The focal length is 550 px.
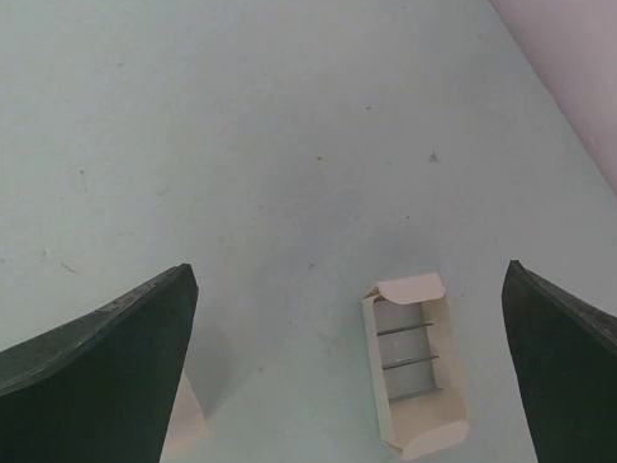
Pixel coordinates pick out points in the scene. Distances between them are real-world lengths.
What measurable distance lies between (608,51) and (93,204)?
0.751 feet

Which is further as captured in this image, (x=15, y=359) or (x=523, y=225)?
(x=523, y=225)

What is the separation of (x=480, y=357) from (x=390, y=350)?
0.045m

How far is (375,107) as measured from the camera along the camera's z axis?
22.9cm

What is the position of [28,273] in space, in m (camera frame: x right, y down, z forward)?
(-0.084, 0.012, 0.171)

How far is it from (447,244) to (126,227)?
12.9 cm

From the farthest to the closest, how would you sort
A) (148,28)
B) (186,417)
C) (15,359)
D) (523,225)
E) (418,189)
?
(523,225)
(418,189)
(148,28)
(186,417)
(15,359)

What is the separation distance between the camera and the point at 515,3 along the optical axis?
260mm

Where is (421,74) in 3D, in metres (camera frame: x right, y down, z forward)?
(0.051, -0.071, 0.241)

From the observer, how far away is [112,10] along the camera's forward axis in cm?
19.3

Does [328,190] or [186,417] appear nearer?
[186,417]

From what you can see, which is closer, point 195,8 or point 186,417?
point 186,417

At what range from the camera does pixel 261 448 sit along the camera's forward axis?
0.189 m

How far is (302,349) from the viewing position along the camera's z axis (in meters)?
0.200

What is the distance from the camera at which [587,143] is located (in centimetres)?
27.8

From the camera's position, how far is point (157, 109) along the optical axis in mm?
193

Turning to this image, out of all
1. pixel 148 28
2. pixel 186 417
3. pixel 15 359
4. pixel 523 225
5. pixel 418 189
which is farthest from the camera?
pixel 523 225

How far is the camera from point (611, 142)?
267mm

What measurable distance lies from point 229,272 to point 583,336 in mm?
126

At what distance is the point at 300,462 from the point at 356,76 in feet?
0.496

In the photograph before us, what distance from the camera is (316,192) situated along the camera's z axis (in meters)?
0.212

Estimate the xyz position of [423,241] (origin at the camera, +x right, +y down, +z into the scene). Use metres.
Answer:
(0.049, 0.004, 0.228)

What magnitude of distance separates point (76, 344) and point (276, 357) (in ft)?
0.356
